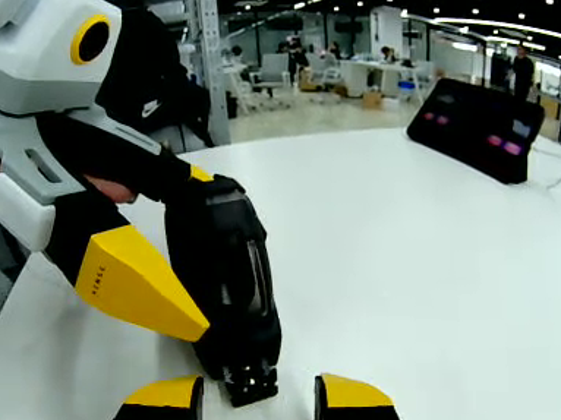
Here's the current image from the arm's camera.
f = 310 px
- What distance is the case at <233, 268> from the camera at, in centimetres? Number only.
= 13.8
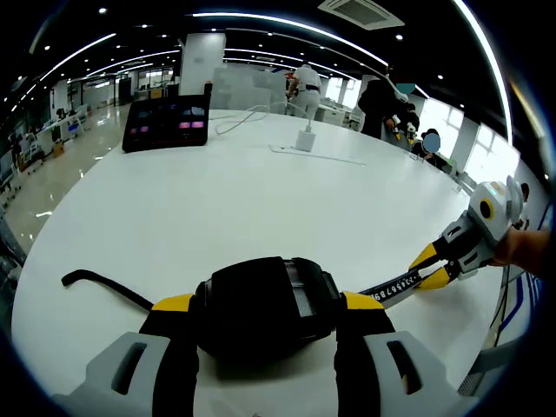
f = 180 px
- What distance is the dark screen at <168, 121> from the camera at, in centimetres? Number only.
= 35.5
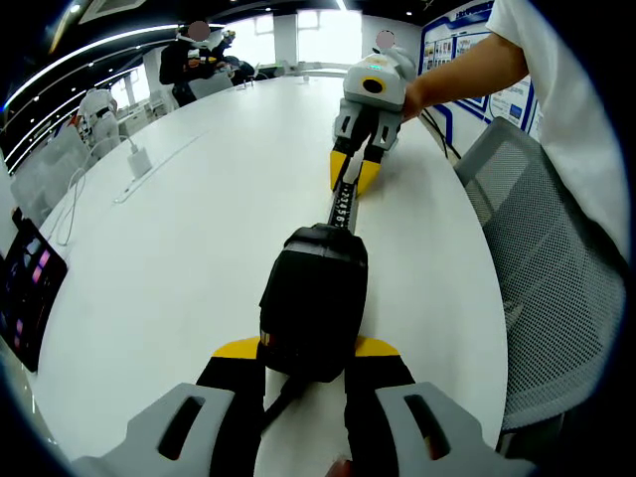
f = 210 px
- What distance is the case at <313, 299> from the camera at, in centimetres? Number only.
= 7.6
